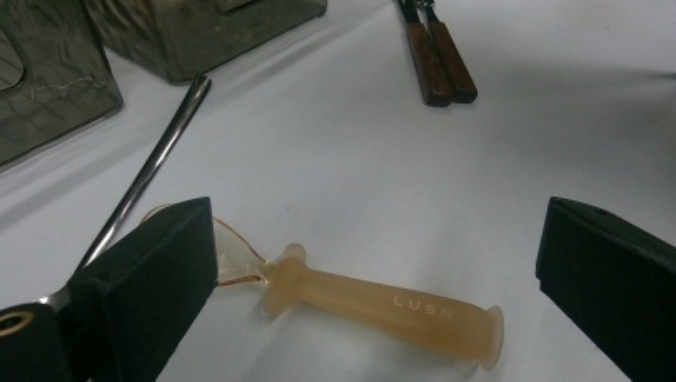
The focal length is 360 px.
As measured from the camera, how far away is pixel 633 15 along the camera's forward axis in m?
0.36

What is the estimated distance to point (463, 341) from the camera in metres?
0.12

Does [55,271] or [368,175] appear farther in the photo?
[368,175]

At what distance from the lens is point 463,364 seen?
12.6 centimetres

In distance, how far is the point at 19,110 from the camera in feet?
0.51

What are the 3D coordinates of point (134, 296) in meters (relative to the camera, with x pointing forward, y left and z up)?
(0.063, 0.035, -0.018)

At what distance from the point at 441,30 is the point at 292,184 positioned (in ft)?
0.60

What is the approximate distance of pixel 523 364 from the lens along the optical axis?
0.13 metres

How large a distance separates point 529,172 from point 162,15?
0.683ft

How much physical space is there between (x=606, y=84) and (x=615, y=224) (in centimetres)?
26.5

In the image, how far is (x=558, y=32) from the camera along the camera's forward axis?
1.048 feet

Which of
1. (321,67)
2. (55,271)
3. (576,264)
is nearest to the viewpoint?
(576,264)

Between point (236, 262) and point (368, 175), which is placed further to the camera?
point (368, 175)

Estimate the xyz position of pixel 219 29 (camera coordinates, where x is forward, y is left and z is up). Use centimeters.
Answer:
(21.0, 6.9, 9.4)

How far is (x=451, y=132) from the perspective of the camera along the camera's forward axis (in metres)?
0.21

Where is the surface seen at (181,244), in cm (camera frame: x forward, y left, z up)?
(7.7, 3.3, -1.1)

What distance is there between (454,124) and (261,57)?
0.13 metres

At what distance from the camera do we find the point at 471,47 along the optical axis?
0.924 ft

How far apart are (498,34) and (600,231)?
29.0cm

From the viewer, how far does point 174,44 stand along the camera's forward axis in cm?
19.3

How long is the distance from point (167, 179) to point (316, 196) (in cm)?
6.8

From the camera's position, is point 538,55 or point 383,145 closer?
point 383,145

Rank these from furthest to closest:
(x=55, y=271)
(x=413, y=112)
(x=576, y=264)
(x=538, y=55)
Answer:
(x=538, y=55) → (x=413, y=112) → (x=55, y=271) → (x=576, y=264)
